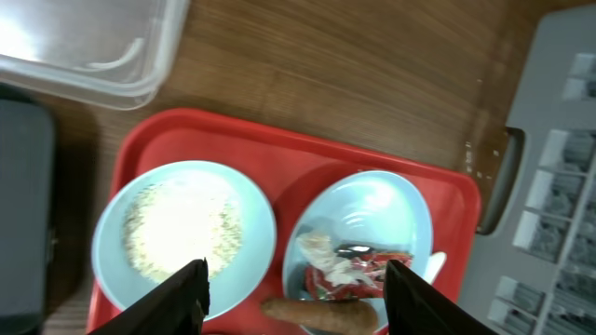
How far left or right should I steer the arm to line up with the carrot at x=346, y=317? right 4.7 cm
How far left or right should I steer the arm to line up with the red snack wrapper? right 7.6 cm
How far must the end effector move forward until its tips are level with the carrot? about 12.5 cm
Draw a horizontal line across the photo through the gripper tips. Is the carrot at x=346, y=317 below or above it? below
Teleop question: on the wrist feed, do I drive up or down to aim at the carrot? down
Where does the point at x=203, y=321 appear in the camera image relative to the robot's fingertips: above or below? below
